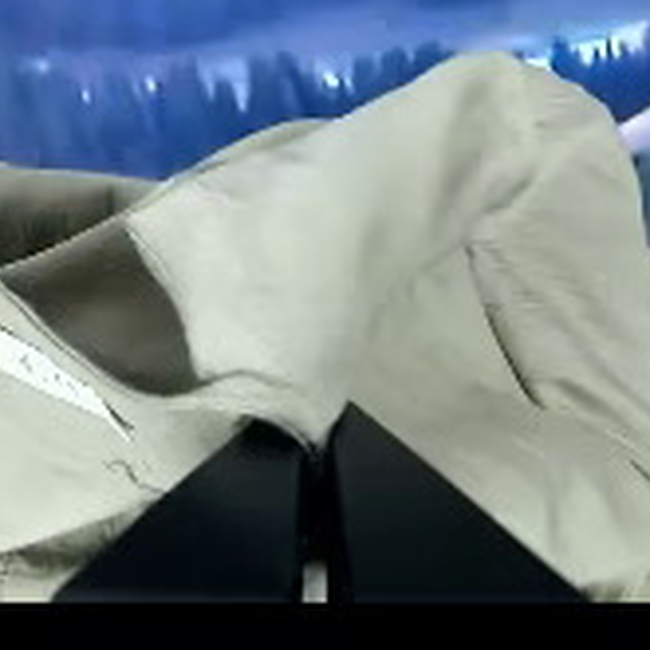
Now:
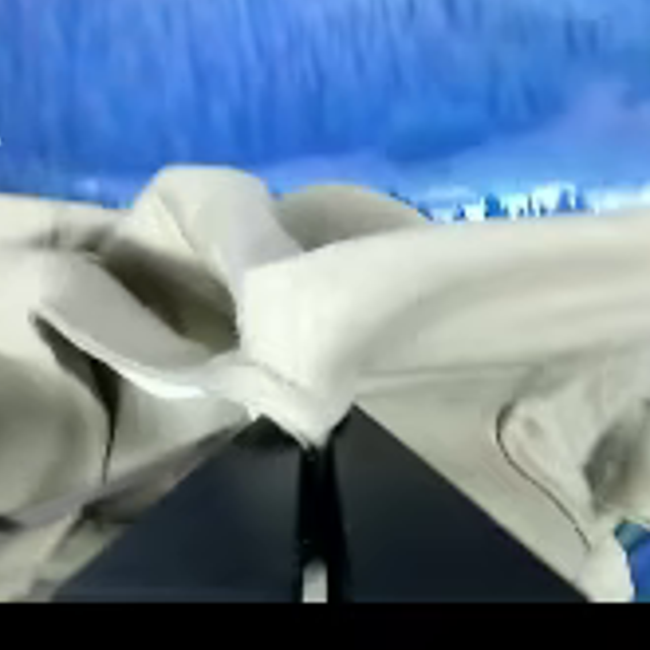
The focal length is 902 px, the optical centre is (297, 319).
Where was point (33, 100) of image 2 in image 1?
out of view
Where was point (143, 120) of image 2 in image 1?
[51, 32]
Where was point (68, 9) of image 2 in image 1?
out of view
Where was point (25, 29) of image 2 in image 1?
out of view
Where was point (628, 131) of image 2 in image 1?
out of view
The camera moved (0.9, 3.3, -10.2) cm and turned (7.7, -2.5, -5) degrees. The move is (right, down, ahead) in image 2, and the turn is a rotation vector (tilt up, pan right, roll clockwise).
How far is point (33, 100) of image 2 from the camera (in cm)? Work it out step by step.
Match in image 1: out of view, so can't triangulate
Estimated depth ≈ 46.2 cm
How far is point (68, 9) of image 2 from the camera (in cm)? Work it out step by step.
Match in image 1: out of view, so can't triangulate
Estimated depth ≈ 45.8 cm
